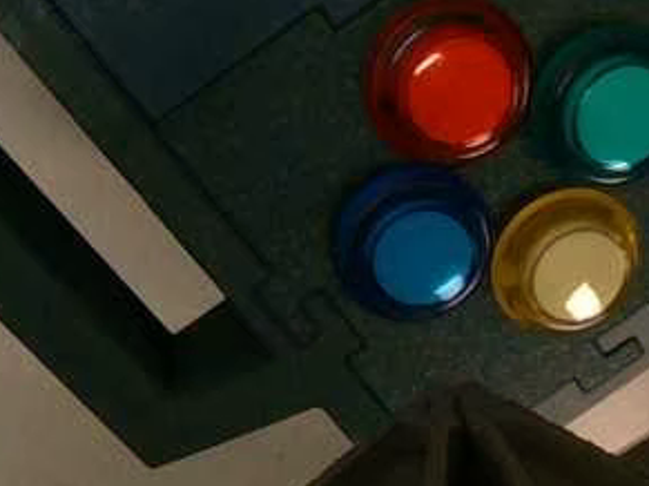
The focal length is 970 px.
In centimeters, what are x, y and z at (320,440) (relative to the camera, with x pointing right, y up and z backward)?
(-0.1, -6.4, -31.2)

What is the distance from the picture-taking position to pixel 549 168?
0.193 m

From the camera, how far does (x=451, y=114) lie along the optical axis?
0.177 meters

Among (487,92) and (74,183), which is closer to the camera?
(487,92)

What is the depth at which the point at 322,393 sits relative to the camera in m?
0.205

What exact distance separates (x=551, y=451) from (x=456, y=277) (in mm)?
84

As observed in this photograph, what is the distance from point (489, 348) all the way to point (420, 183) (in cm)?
4.3

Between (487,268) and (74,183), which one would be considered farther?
(74,183)

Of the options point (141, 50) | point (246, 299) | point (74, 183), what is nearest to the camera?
point (141, 50)

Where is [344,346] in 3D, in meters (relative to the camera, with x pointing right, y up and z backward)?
(0.005, -0.022, -0.201)

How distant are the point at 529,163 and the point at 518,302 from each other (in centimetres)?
2.9

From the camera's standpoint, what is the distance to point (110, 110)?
6.98 inches

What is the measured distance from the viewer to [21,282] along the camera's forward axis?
0.612ft

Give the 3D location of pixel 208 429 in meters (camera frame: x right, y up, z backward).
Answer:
(-0.024, -0.039, -0.204)

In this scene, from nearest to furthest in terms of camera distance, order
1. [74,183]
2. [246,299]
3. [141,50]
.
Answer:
[141,50] < [246,299] < [74,183]

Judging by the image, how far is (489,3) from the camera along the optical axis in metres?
0.179

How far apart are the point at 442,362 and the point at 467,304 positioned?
1.4 centimetres

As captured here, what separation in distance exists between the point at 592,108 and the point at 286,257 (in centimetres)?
6.6

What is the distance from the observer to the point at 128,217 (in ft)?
0.892

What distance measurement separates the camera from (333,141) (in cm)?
18.5

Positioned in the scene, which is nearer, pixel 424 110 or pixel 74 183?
pixel 424 110

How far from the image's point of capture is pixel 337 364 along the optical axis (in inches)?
7.98
